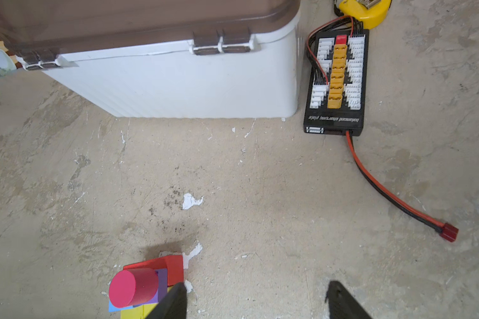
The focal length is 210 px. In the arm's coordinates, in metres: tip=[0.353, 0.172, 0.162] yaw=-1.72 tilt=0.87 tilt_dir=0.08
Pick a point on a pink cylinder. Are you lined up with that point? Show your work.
Pink cylinder: pixel (134, 283)
Going straight down, the gripper lands at: (290, 273)
Gap right in the image ≈ -0.131 m
Gap up in the image ≈ -0.004 m
Image right, in the arm's axes = (cos(yaw), sin(yaw)) = (cos(-1.72), sin(-1.72)) = (-0.149, -0.989)
Image up, in the arm's axes = (-sin(yaw), cos(yaw)) = (0.989, -0.149)
Move = gap right · image right + gap up · image up = -0.131 · (-0.149, -0.989) + (-0.004) · (0.989, -0.149) = (0.016, 0.130) m
Target = tip + move = (0.353, 0.172) + (0.016, 0.130) = (0.369, 0.302) m
Distance to move = √(0.016² + 0.130²) = 0.131 m
Lined up (within 0.02 m)? 0.131 ≥ 0.02, so no
